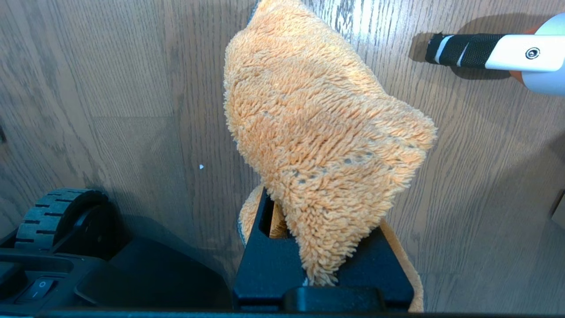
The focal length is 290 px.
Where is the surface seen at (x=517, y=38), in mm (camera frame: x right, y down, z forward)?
(217, -111, 261)

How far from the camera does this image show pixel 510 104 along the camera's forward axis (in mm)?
400

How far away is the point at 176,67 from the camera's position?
1.280ft

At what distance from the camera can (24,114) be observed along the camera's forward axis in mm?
426

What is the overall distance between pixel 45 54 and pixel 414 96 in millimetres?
517

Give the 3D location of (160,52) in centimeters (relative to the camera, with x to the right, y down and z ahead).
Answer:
(-16.7, -14.3, 38.3)

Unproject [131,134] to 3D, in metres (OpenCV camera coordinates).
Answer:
(-0.233, -0.036, 0.433)

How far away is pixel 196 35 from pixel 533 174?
548mm

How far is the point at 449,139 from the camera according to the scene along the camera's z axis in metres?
0.424

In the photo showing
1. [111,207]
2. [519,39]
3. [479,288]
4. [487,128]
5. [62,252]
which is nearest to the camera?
[519,39]

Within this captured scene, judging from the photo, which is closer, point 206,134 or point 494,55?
point 494,55

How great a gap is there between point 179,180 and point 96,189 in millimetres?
149

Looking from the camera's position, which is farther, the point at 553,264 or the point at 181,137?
the point at 553,264

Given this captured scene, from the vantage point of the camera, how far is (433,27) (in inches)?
14.25

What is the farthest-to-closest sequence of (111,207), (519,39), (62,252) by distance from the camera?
1. (111,207)
2. (62,252)
3. (519,39)

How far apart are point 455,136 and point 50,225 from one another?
57.5 centimetres

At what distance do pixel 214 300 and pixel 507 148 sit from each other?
527mm

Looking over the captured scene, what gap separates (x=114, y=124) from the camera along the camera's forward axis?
42.7 cm

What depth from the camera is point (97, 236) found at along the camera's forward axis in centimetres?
44.0

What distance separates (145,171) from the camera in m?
0.458

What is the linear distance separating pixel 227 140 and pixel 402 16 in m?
0.291

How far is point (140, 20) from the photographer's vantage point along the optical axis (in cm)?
36.8

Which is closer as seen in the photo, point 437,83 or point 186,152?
point 437,83
